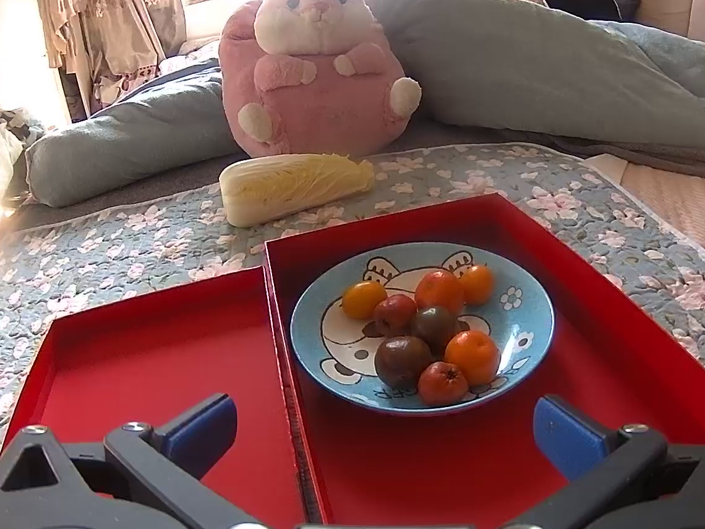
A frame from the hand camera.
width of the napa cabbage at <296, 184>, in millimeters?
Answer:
73 mm.
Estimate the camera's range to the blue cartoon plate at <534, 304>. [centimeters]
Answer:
36 cm.
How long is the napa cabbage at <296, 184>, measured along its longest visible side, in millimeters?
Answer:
198 mm.
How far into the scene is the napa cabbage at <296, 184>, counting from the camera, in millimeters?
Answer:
552 mm.
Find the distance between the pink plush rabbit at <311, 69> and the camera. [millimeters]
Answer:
638 mm.
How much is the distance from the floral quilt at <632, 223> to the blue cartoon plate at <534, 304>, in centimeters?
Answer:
24 cm.
